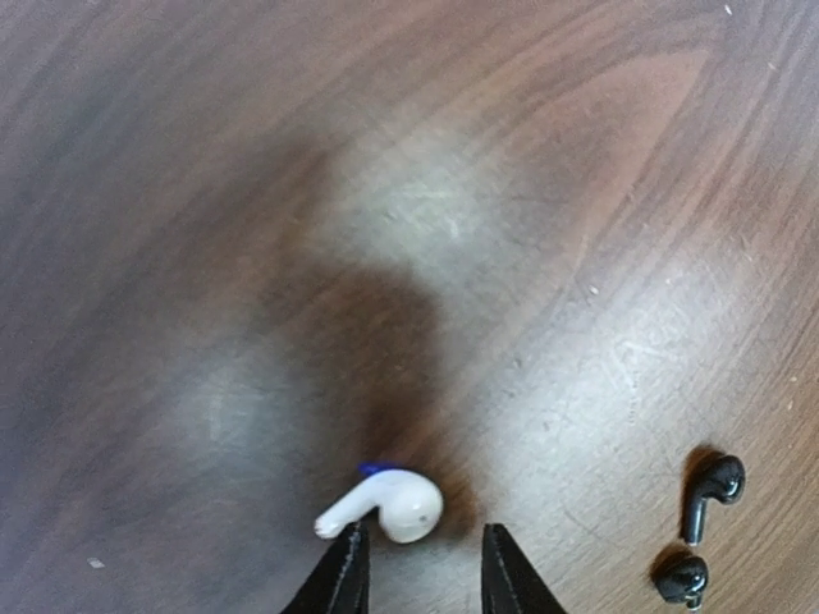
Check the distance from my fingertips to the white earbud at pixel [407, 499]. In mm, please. 12
